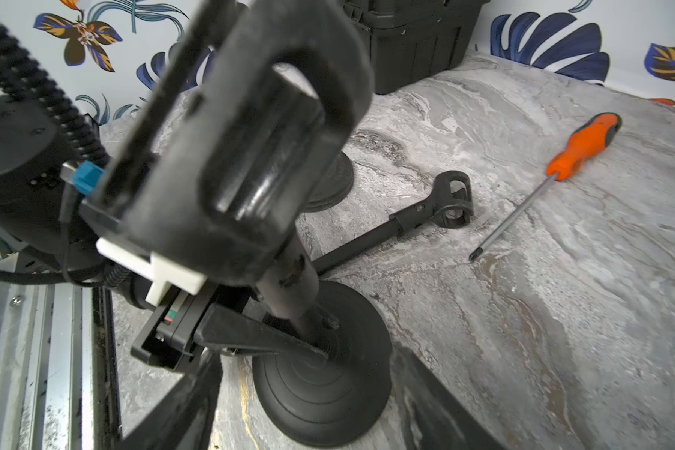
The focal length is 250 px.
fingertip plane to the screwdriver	0.23 m
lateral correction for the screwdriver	0.31 m to the right
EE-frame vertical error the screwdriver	0.04 m up
